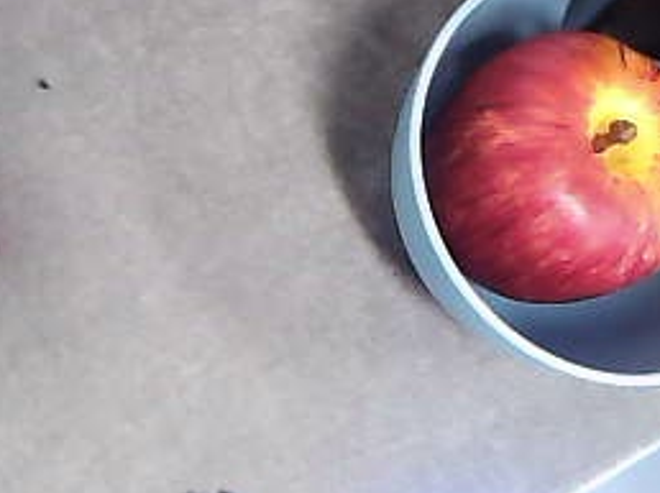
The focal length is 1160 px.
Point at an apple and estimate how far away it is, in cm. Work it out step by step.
Position in the image: (571, 149)
Endpoints: (518, 43), (617, 290)
Span in the image = sqrt((617 - 518)**2 + (290 - 43)**2) = 266 px
Physical span ~ 7.2 cm
Depth = focal length * physical span / span in the image = 1160 * 7.2 / 266 = 31.4 cm
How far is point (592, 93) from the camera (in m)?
0.302
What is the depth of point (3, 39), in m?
0.335
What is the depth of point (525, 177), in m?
0.302
